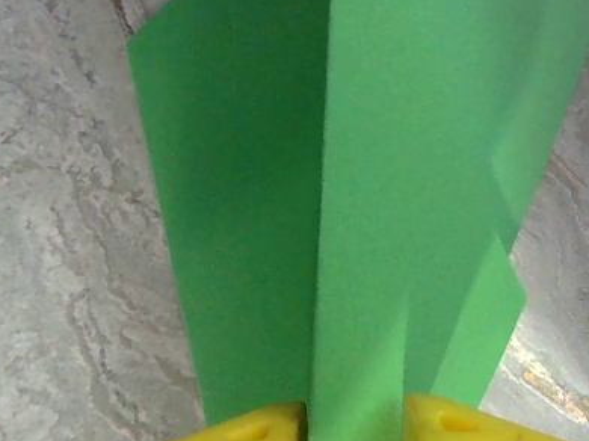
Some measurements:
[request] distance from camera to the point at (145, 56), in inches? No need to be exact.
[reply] 5 in
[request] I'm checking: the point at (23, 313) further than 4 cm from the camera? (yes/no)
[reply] yes
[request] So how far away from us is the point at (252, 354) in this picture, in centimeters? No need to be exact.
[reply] 11 cm
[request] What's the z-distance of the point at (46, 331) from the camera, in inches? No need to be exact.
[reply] 4 in
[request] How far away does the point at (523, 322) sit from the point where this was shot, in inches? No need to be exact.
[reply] 5 in
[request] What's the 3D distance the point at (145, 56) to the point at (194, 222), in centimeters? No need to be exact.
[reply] 4 cm
